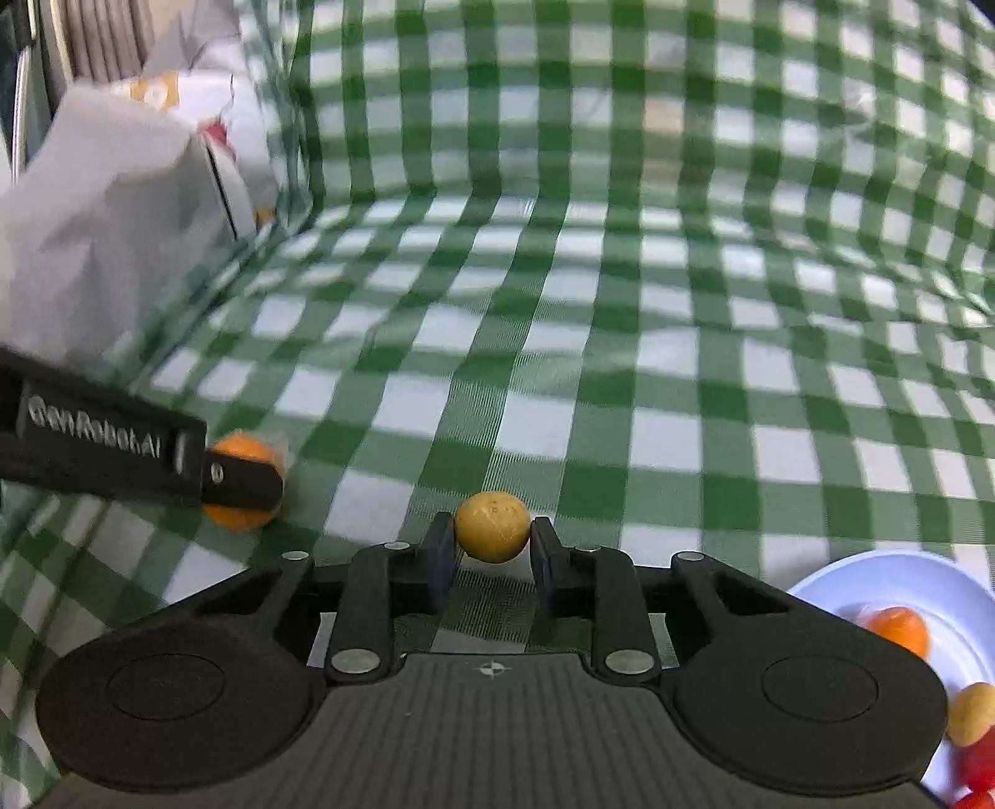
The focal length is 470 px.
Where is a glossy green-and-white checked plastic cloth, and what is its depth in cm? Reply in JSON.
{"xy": [658, 271], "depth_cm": 29.7}
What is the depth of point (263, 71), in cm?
30.9
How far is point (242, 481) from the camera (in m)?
0.14
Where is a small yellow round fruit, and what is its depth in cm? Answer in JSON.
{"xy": [492, 521], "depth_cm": 13.1}
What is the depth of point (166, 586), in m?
0.16
